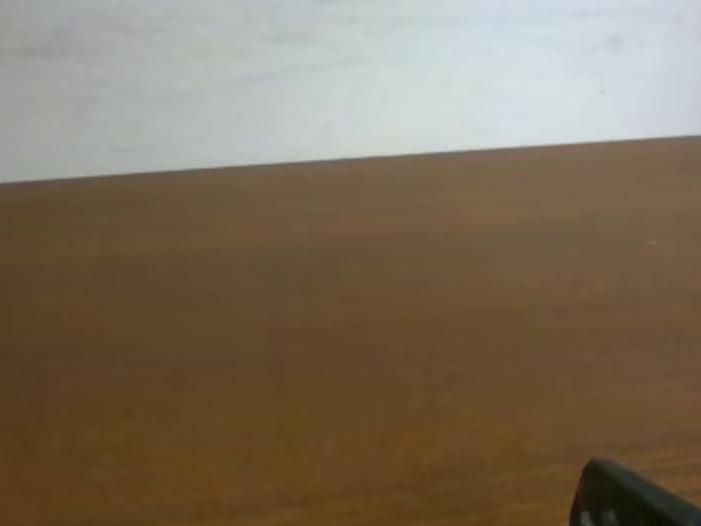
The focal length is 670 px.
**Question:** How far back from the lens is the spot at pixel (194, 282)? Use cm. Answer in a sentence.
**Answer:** Measured from the camera, the spot at pixel (194, 282) is 45.2 cm away.

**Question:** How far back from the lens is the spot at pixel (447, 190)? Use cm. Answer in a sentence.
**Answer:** Measured from the camera, the spot at pixel (447, 190) is 59.4 cm away.

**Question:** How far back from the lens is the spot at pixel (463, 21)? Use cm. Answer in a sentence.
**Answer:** Measured from the camera, the spot at pixel (463, 21) is 61.3 cm away.

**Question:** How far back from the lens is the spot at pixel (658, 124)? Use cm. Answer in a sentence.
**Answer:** Measured from the camera, the spot at pixel (658, 124) is 70.4 cm away.

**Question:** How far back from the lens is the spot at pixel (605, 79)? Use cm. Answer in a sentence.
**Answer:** Measured from the camera, the spot at pixel (605, 79) is 66.8 cm away.

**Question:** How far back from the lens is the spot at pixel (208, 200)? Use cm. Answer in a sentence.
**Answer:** Measured from the camera, the spot at pixel (208, 200) is 56.2 cm away.

